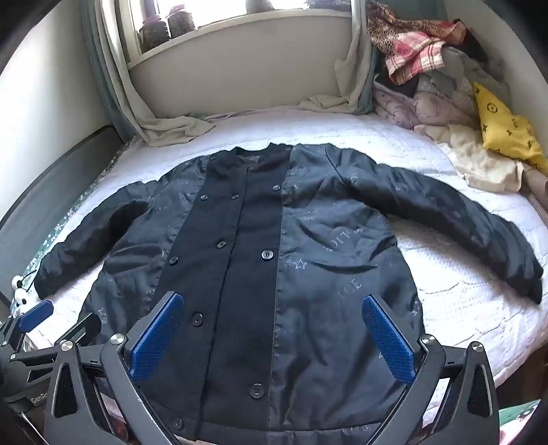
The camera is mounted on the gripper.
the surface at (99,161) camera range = 83 cm
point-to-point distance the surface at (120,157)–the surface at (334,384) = 127 cm
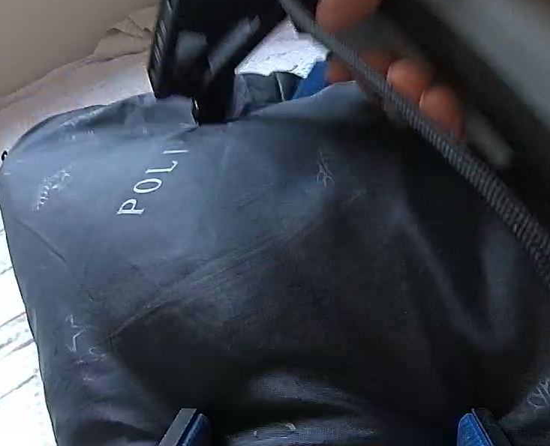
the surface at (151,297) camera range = 12 cm
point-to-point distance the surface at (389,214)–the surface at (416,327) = 3 cm
